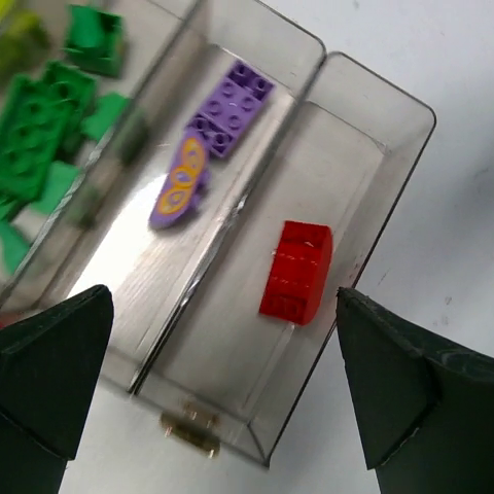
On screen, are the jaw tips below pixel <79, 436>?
No.

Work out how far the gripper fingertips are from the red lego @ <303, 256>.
From the end effector fingertips to the red lego @ <303, 256> it is 127mm.

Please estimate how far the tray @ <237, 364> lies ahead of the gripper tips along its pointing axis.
Along the gripper's pointing direction, the tray @ <237, 364> lies ahead of the fingertips by 32mm.

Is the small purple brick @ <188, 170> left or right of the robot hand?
The small purple brick @ <188, 170> lies to the gripper's left.

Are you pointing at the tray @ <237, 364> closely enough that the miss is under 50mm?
no

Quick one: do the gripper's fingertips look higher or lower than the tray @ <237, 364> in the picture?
The gripper's fingertips are higher in the picture.

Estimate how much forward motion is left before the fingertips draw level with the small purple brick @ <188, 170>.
Looking down the gripper's axis, the fingertips are behind the small purple brick @ <188, 170> by 115mm.

